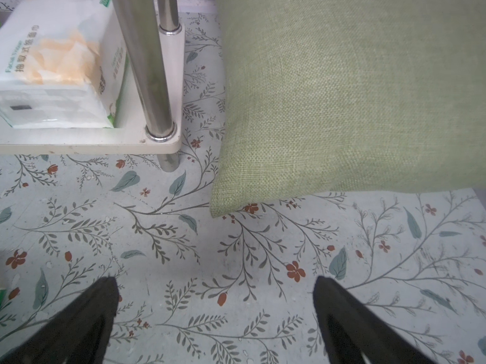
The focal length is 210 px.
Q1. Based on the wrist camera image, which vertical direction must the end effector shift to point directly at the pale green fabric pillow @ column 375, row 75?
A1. The answer is up.

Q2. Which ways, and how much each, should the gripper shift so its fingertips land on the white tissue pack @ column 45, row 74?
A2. 126 millimetres left, 77 millimetres up and 106 millimetres forward in the hand's frame.

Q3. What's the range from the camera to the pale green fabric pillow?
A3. The pale green fabric pillow sits about 170 millimetres away.

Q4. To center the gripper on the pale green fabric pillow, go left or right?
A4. I'd say right.

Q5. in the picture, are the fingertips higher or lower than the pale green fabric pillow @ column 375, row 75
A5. The fingertips are lower in the picture.

